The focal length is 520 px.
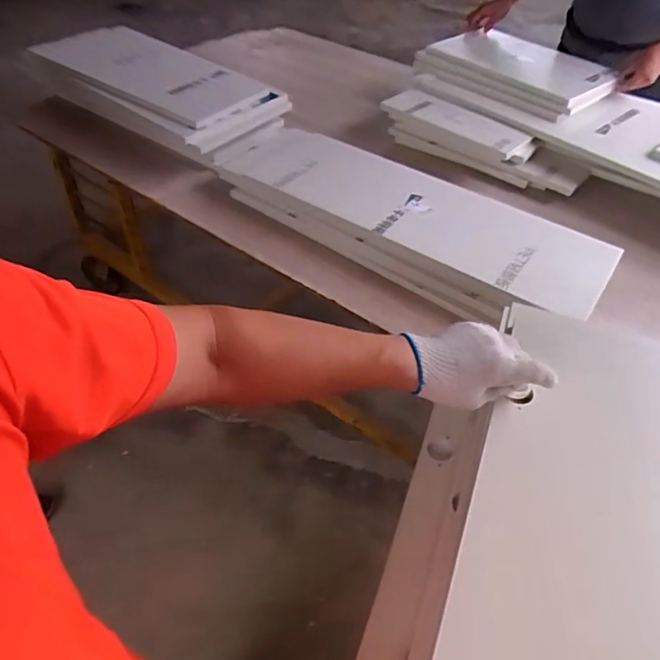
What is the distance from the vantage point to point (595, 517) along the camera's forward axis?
2.173 ft

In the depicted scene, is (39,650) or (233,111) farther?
(233,111)

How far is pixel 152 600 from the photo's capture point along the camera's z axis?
136.4 centimetres

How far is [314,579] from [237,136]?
1.20m

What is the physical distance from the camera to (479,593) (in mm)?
686

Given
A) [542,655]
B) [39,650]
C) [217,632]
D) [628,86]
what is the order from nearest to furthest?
[39,650] → [542,655] → [217,632] → [628,86]

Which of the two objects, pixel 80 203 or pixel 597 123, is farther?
pixel 80 203

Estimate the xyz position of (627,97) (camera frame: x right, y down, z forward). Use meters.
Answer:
(0.843, -0.657, 1.474)

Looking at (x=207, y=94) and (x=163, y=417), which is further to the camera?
(x=163, y=417)

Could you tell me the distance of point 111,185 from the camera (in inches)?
60.75

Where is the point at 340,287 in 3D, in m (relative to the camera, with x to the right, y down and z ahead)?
(0.022, -0.089, 1.098)

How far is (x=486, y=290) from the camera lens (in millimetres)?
1009

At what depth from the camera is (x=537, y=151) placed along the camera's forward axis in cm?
137.6

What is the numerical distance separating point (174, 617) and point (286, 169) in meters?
1.17

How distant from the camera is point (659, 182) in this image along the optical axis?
1.29 m

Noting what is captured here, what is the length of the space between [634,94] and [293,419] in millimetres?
1407

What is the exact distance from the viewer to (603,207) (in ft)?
4.35

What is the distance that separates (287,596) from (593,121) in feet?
4.97

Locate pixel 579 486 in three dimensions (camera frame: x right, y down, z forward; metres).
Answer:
(0.320, 0.200, 0.669)

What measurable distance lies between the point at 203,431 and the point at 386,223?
976 millimetres

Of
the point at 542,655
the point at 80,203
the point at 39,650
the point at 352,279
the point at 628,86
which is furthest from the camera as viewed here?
the point at 80,203

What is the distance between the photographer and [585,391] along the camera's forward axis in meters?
0.65

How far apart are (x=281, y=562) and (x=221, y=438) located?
0.44 m
